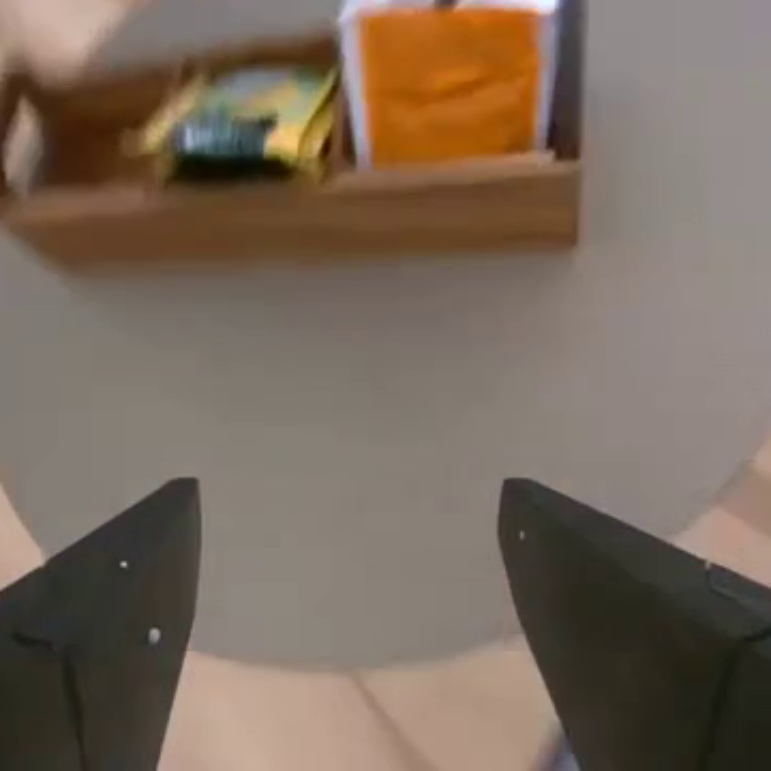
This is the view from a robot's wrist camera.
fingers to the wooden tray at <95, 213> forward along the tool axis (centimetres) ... 19.3
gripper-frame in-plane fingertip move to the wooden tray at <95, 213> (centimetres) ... left: 9.1, then up: 2.4
